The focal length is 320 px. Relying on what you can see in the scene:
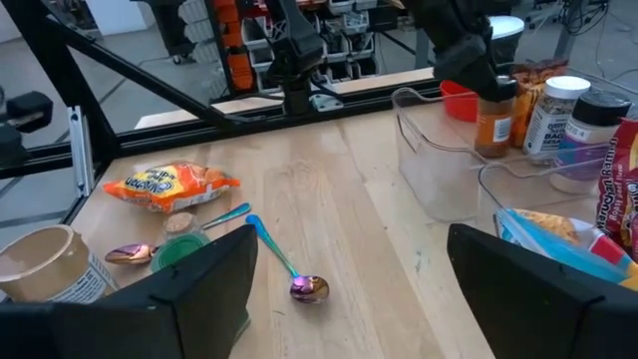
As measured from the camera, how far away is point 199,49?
244.6 centimetres

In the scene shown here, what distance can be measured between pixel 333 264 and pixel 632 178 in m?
0.279

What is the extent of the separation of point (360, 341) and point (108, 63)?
540mm

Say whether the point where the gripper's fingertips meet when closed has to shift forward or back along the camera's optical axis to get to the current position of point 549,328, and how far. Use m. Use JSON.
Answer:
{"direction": "back", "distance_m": 0.045}

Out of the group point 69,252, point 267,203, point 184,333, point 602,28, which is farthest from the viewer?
point 602,28

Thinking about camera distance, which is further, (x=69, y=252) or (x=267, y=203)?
(x=267, y=203)

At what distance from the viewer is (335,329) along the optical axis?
0.287 meters

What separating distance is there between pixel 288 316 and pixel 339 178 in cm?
21.9

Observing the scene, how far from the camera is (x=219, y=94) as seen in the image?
8.649ft

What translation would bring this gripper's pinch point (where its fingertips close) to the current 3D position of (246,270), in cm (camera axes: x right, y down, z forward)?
(-3.2, 0.8, -1.5)

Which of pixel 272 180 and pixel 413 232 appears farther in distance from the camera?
pixel 272 180

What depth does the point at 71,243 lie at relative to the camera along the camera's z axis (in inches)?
10.05

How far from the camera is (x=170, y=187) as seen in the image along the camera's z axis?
401mm

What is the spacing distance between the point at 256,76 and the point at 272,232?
7.300 ft

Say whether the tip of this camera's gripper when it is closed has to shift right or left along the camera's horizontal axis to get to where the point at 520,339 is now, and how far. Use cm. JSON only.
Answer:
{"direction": "right", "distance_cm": 3.5}

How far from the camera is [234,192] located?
467 mm

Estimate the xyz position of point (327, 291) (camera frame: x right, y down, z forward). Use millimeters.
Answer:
(7, 105, 303)

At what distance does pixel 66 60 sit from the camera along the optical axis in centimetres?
48.9

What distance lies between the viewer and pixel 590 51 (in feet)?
9.336

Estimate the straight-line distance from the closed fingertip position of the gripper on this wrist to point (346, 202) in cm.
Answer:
31.6

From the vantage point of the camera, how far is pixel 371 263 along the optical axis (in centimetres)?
34.1

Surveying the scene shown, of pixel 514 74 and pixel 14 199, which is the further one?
pixel 14 199

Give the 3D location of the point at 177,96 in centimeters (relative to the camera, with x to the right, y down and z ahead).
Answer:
(-24.6, -14.5, 55.2)

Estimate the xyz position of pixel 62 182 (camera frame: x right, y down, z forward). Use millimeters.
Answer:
(-442, 5, 544)

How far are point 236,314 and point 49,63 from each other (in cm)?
59.8

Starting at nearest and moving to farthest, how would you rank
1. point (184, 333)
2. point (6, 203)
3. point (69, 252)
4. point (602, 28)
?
point (184, 333)
point (69, 252)
point (6, 203)
point (602, 28)

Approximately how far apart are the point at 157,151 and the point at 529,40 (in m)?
3.604
